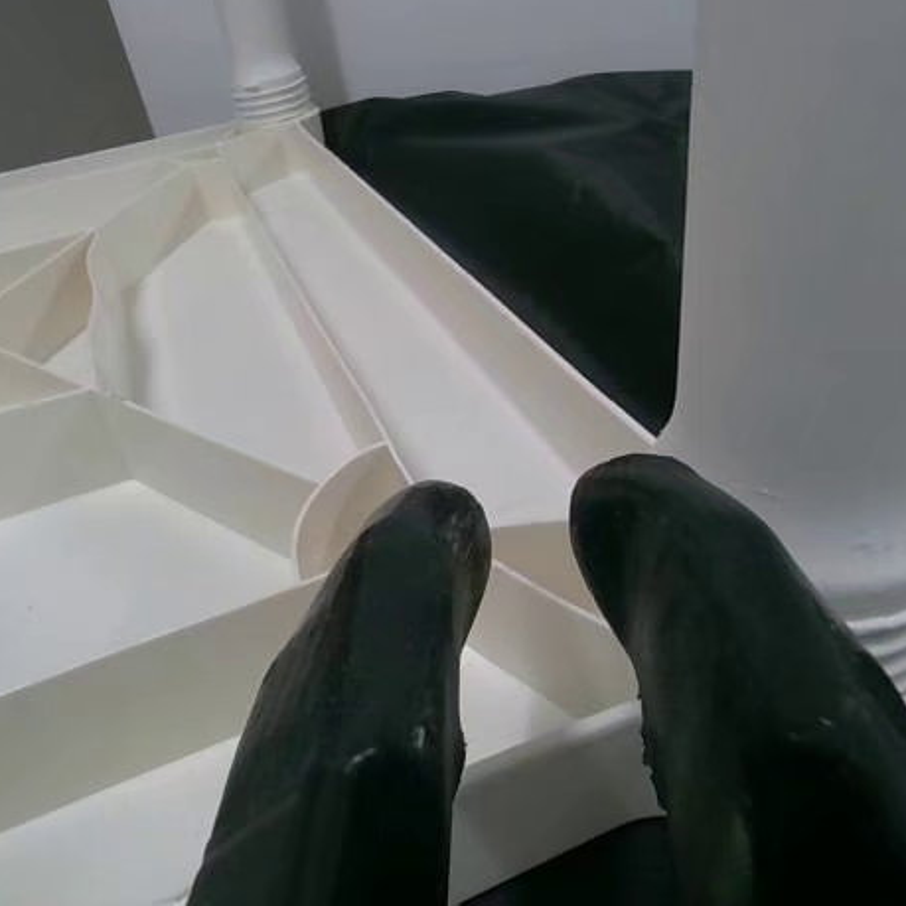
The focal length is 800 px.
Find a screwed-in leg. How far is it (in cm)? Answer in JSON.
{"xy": [751, 679], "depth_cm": 6.2}
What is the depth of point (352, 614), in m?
0.066
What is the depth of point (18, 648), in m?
0.172
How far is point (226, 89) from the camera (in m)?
0.520
